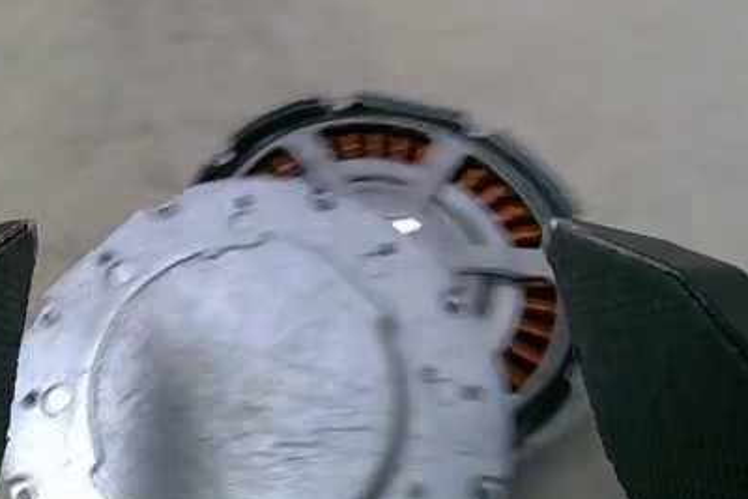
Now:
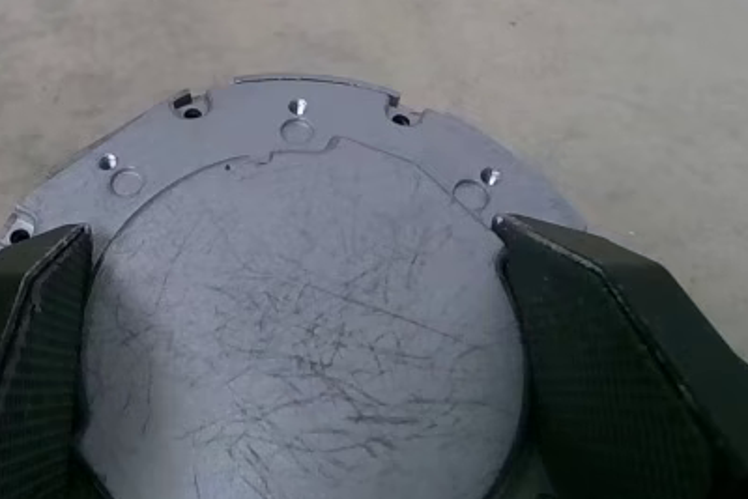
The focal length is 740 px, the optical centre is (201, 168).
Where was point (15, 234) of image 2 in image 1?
on the gripper
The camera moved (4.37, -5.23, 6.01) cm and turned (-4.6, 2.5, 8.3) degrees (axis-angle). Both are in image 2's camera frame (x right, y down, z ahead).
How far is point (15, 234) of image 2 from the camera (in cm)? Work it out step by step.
Match in image 1: it moves with the camera, so can't triangulate
Estimated depth ~ 11.0 cm
